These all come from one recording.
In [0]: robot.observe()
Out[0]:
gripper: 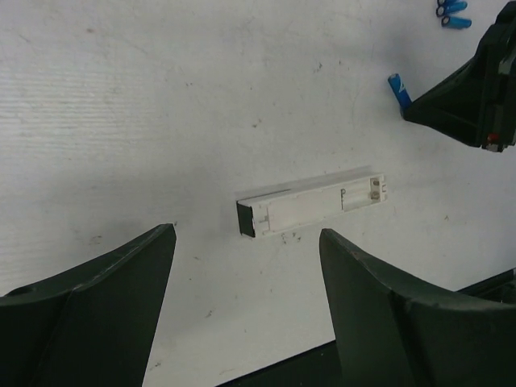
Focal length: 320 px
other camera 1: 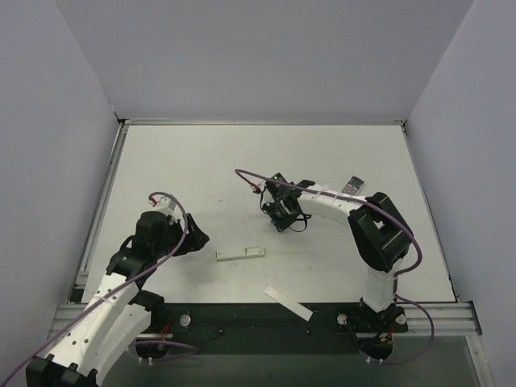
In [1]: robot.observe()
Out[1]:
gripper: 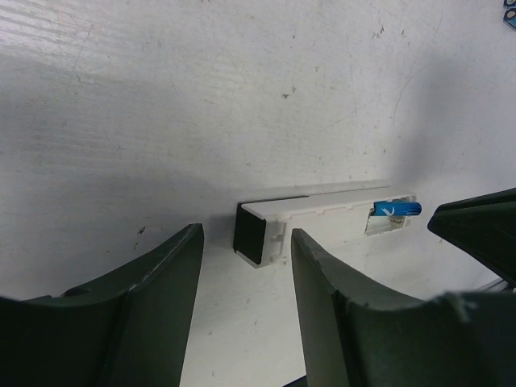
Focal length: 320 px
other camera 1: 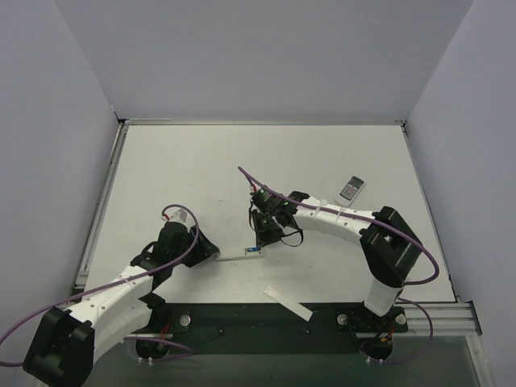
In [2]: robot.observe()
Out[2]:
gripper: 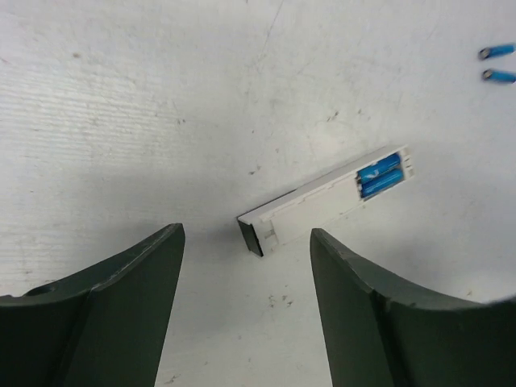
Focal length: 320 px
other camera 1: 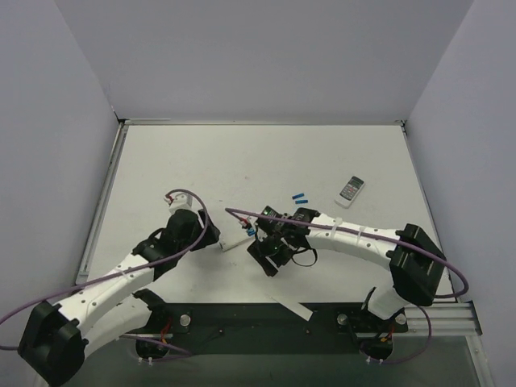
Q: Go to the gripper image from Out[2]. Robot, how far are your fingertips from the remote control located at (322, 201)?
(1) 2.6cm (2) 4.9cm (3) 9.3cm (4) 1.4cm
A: 3
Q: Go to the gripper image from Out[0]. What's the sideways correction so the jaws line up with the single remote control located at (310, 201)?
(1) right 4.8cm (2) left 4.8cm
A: 1
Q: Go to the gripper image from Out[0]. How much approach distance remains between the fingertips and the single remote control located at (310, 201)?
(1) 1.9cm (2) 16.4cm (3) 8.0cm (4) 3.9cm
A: 3
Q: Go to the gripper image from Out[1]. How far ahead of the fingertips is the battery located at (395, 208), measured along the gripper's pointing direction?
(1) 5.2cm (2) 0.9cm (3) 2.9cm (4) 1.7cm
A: 1
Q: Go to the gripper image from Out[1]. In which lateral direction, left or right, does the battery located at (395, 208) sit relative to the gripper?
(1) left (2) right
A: 2
